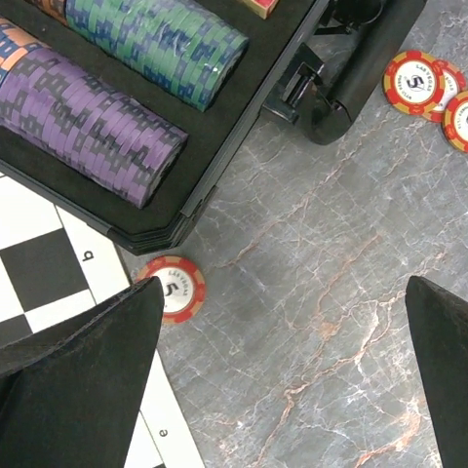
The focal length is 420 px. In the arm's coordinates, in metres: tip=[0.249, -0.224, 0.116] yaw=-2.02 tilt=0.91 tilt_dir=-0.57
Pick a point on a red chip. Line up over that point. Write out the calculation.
Red chip: at (177, 289)
Where the gripper would land: (256, 269)
Offset right in the picture ≈ -0.046 m
Offset up in the picture ≈ -0.010 m
Picture right, in the arm's axes = (cos(yaw), sin(yaw)) = (cos(-2.02), sin(-2.02)) = (-0.434, -0.901)
Picture up, in the arm's axes = (-sin(yaw), cos(yaw)) = (0.901, -0.434)
Move = offset right × picture right + offset up × picture up = -0.046 × (-0.434, -0.901) + (-0.010) × (0.901, -0.434) = (0.011, 0.046) m
New position = tip + move = (0.249, -0.224) + (0.011, 0.046) = (0.260, -0.178) m
Distance to move = √(0.011² + 0.046²) = 0.047 m
Lined up to begin with (within 0.02 m)? 0.047 ≥ 0.02, so no
